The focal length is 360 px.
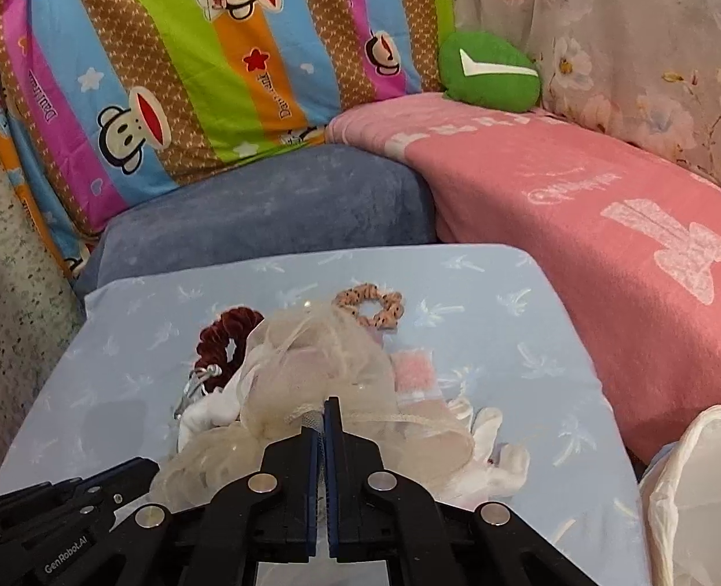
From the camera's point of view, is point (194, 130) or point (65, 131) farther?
point (194, 130)

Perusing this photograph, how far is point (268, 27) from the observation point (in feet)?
2.330

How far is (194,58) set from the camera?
662mm

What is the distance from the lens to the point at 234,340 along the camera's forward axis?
28.9 centimetres

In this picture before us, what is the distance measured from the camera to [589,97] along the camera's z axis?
0.814 meters

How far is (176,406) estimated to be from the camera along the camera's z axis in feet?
0.892

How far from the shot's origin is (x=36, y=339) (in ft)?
1.947

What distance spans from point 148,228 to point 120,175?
9.44 inches

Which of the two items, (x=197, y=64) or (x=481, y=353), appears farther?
(x=197, y=64)

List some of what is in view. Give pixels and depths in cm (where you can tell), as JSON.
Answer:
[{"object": "grey-blue cushion", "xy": [262, 202], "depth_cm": 67.1}, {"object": "cream tulle bag", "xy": [320, 359]}, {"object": "striped monkey pillow", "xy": [205, 52], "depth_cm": 67.0}, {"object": "pink-and-white packet", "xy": [412, 370], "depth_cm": 27.8}, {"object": "pink blanket", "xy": [610, 214], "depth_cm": 37.8}, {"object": "pink spotted scrunchie", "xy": [369, 301], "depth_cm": 35.3}]

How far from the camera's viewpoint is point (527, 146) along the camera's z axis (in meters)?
0.617

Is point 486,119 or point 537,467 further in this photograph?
point 486,119

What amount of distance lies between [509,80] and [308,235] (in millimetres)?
880

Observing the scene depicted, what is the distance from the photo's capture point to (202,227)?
602 mm

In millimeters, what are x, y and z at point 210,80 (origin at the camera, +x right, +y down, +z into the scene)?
(-350, -537, 719)

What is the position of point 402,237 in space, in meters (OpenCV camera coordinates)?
(0.091, -0.121, 0.769)

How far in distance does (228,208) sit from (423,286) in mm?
472

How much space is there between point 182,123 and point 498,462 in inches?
36.70
